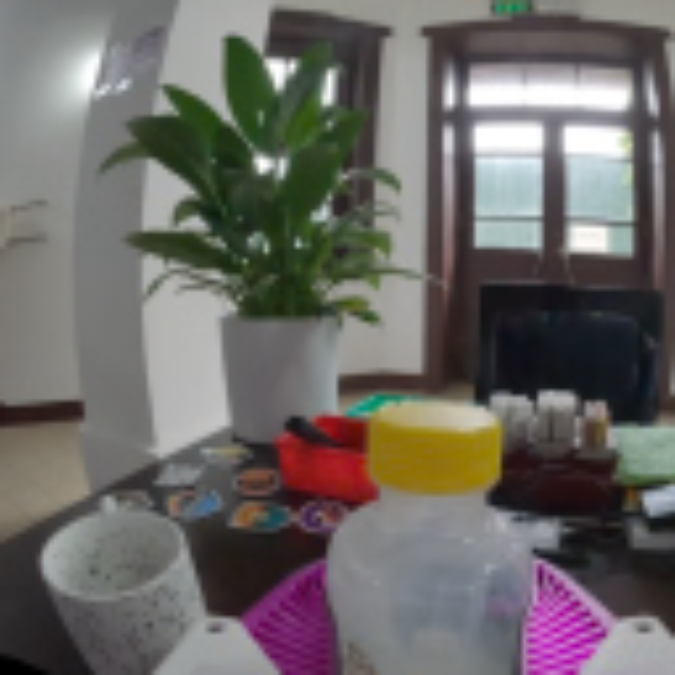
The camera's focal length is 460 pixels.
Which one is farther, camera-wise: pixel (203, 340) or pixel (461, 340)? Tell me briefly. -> Between pixel (203, 340) and pixel (461, 340), the object deeper in the scene is pixel (461, 340).
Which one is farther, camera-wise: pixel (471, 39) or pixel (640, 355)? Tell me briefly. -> Between pixel (471, 39) and pixel (640, 355), the object deeper in the scene is pixel (471, 39).
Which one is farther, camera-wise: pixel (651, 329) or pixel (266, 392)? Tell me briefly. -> Between pixel (651, 329) and pixel (266, 392), the object deeper in the scene is pixel (651, 329).
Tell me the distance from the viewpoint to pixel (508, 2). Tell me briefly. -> Relative to the camera, pixel (508, 2) sits at a depth of 8.8 feet.
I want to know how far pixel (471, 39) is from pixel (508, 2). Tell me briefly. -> The actual distance between pixel (471, 39) and pixel (508, 2) is close to 1.5 feet.
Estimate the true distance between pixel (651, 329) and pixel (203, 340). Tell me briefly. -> The straight-line distance between pixel (651, 329) and pixel (203, 340) is 4.0 feet.
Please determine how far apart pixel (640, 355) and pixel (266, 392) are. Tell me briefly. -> The Euclidean distance from pixel (640, 355) to pixel (266, 392) measures 2.3 feet.
